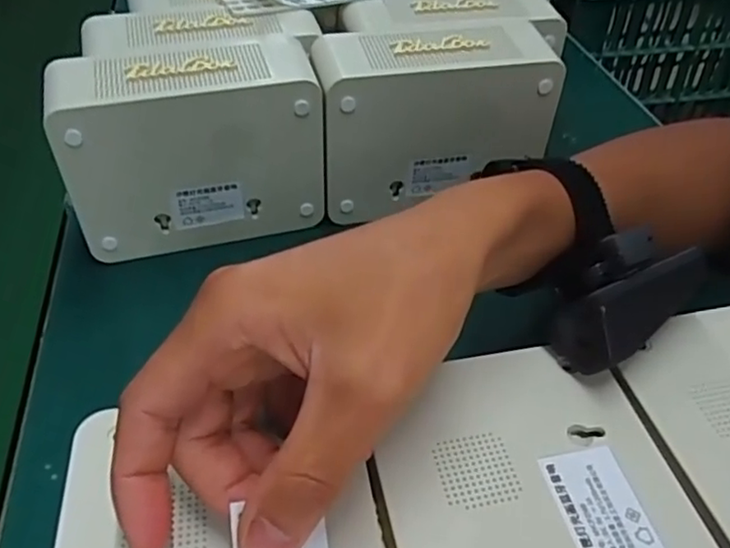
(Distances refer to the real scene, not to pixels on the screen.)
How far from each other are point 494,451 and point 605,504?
41 mm

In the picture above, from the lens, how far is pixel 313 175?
37.3 cm

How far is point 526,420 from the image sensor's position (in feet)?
0.80

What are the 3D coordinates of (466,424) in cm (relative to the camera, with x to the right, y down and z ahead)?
(3.8, 5.7, 23.9)

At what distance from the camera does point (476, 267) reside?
0.21 metres

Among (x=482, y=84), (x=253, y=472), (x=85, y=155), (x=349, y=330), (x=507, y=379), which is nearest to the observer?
(x=349, y=330)

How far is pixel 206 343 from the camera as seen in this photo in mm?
184

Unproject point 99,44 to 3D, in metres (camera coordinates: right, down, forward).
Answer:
(-0.152, -0.131, 0.361)

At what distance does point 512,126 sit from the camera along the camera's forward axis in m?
0.38

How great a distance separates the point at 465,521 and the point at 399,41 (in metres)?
0.26

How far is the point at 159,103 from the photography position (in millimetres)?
315

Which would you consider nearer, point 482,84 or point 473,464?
point 473,464

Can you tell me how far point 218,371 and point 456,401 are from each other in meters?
0.10

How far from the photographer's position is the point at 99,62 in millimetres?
332

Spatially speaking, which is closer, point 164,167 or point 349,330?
point 349,330

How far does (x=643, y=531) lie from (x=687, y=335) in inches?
3.93

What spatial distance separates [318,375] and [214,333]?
0.107 feet

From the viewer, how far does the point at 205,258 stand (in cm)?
38.8

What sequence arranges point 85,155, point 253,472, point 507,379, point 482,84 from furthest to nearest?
point 482,84 > point 85,155 > point 507,379 > point 253,472

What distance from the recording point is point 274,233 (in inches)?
15.50

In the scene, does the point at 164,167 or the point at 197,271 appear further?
the point at 197,271

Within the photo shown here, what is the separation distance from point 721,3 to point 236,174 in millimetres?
570

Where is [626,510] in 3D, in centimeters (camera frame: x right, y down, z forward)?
(8.9, 8.1, 21.6)
